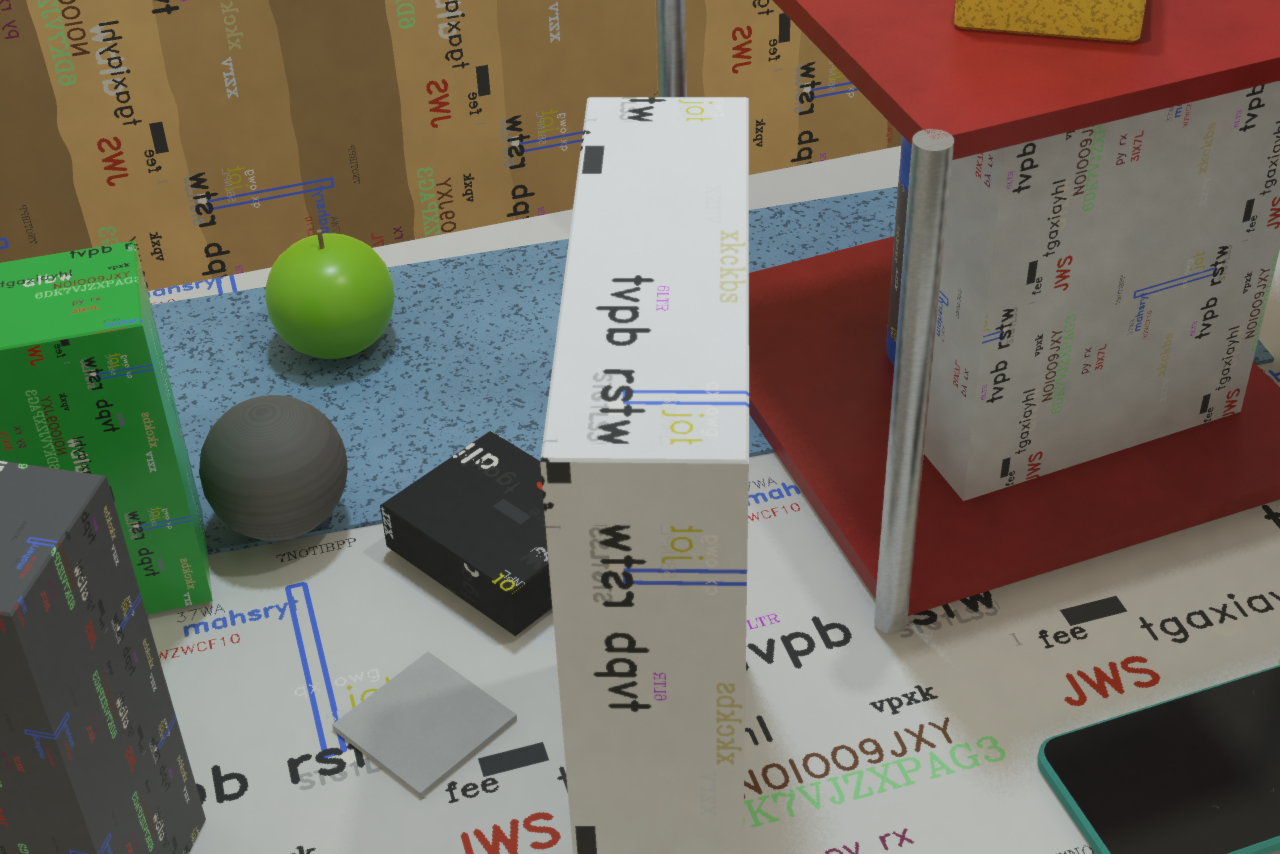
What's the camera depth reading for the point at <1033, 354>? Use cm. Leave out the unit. 80.0
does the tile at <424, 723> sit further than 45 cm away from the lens Yes.
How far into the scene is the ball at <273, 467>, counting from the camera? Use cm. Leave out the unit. 80.6
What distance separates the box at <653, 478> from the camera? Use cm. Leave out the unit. 48.1
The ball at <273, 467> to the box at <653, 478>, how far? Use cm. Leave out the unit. 36.4
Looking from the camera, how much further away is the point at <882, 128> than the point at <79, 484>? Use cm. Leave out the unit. 91.8
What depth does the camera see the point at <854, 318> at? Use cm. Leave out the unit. 95.1
